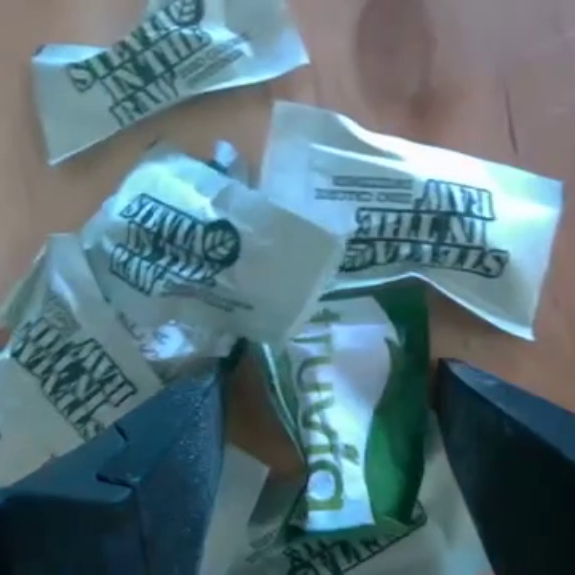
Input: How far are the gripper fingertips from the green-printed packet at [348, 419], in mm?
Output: It's 10 millimeters.
